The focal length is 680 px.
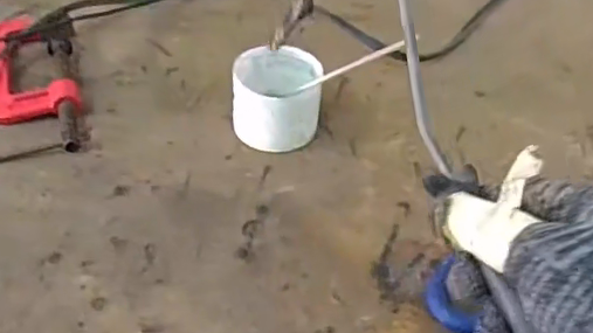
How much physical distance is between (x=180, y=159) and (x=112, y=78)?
11.3 centimetres

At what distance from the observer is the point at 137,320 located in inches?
15.50

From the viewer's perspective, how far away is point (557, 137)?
1.755 ft

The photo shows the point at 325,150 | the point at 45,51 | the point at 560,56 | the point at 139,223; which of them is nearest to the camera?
the point at 139,223

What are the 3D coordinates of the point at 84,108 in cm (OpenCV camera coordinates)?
(-16.3, -4.5, 52.3)

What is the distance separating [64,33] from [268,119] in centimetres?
21.5

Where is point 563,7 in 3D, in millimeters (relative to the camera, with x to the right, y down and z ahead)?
(273, -163, 697)

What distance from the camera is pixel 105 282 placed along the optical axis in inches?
16.17

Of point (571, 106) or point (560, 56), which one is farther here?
point (560, 56)

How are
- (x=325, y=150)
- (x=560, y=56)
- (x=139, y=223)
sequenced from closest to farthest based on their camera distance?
1. (x=139, y=223)
2. (x=325, y=150)
3. (x=560, y=56)

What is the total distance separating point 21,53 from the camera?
56.2 cm

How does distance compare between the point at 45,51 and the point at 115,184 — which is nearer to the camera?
the point at 115,184

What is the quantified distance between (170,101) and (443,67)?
241 mm

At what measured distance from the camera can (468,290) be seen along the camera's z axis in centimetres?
31.7

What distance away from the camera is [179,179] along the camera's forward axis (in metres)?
0.48

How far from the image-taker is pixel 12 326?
384 millimetres

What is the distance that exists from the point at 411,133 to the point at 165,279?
0.22 m

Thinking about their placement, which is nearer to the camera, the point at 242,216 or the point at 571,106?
the point at 242,216

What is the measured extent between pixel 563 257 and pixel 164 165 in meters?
0.30

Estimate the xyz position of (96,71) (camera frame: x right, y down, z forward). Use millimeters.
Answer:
(-165, -78, 560)

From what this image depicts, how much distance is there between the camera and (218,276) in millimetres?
422

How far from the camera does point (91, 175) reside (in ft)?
1.56

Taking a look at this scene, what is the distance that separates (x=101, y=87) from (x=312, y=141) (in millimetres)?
178
